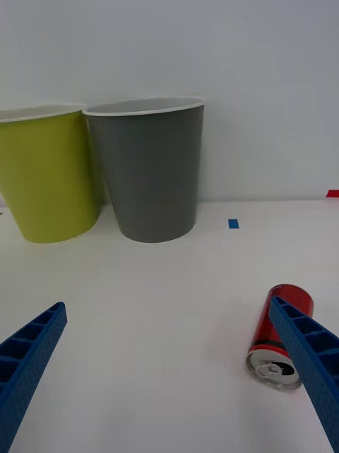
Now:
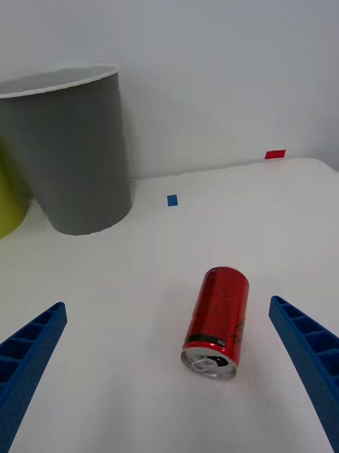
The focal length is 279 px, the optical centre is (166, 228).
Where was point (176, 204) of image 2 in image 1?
[237, 227]
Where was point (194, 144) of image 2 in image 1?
[258, 174]
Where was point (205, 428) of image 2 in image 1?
[267, 433]
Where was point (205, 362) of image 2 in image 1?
[270, 369]
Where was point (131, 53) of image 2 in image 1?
[213, 89]
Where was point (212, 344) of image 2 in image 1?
[280, 349]
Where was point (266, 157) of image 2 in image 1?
[328, 195]
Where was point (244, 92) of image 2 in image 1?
[313, 130]
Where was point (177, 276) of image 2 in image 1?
[238, 291]
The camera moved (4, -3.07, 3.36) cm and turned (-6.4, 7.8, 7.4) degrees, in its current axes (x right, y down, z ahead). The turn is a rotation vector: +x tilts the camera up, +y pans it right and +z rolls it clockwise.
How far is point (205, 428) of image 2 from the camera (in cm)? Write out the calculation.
In image 1: (267, 433)
Lens distortion: small
With the camera's turn undone = (267, 433) rotated by (6.4, -7.8, -7.4) degrees = (241, 371)
Parallax in y = 371 − 428 = -57 px
Pixels from centre = 371 − 228 = 143 px
Depth = (focal length × move down − pixels from centre × move ahead) / parallax = (279 × (-3.07) − 143 × 3.36) / (-57) = (-856.53 − 480.48) / (-57) = -1337.01 / (-57) = 23.5 cm
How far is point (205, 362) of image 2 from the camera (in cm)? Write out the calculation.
In image 1: (270, 369)
Lens distortion: small
With the camera's turn undone = (270, 369) rotated by (6.4, -7.8, -7.4) degrees = (239, 316)
Parallax in y = 316 − 362 = -46 px
Pixels from centre = 316 − 228 = 88 px
Depth = (focal length × move down − pixels from centre × move ahead) / parallax = (279 × (-3.07) − 88 × 3.36) / (-46) = (-856.53 − 295.68) / (-46) = -1152.21 / (-46) = 25.0 cm
